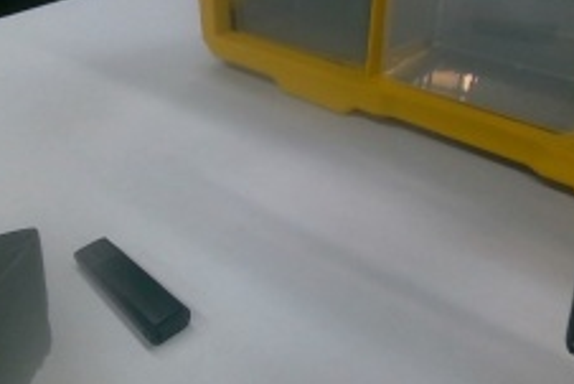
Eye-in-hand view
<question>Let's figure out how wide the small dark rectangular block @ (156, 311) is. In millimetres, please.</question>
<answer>16 millimetres.</answer>
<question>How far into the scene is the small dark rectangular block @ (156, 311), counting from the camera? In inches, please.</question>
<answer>8.0 inches.</answer>
